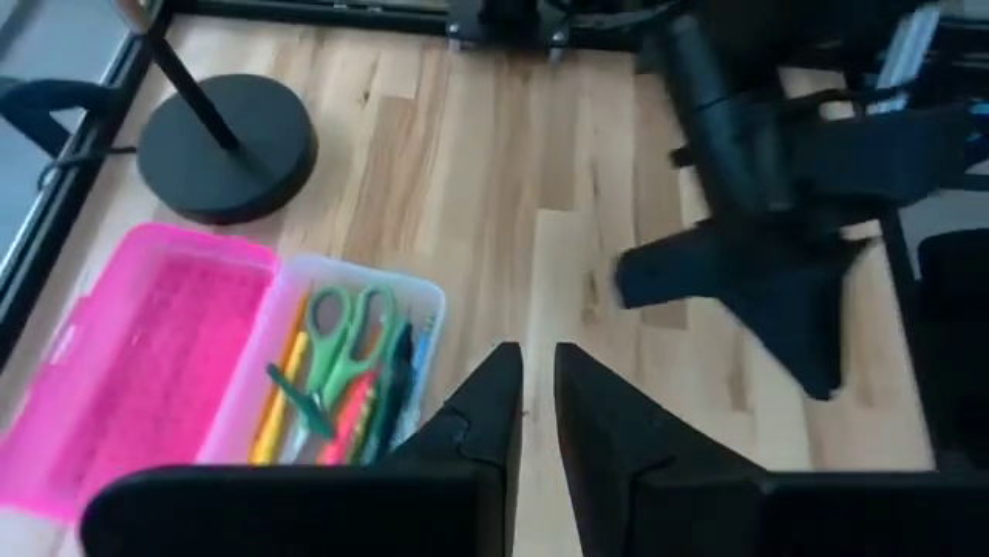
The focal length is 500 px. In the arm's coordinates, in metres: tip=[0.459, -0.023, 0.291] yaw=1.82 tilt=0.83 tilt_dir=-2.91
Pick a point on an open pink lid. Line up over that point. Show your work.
Open pink lid: at (201, 379)
Going straight down, the gripper lands at: (505, 490)
Gap right in the picture ≈ -0.238 m
Gap up in the picture ≈ 0.078 m
Picture right, in the arm's axes = (cos(yaw), sin(yaw)) = (cos(1.82), sin(1.82)) = (-0.247, 0.969)
Picture up, in the arm's axes = (-sin(yaw), cos(yaw)) = (-0.969, -0.247)
Move = gap right × picture right + gap up × picture up = -0.238 × (-0.247, 0.969) + 0.078 × (-0.969, -0.247) = (-0.017, -0.250) m
Goal = tip + move = (0.459, -0.023) + (-0.017, -0.250) = (0.442, -0.273) m
Distance to move = √((-0.017)² + (-0.250)²) = 0.251 m
Lined up before the move (within 0.02 m)? 0.251 ≥ 0.02, so no
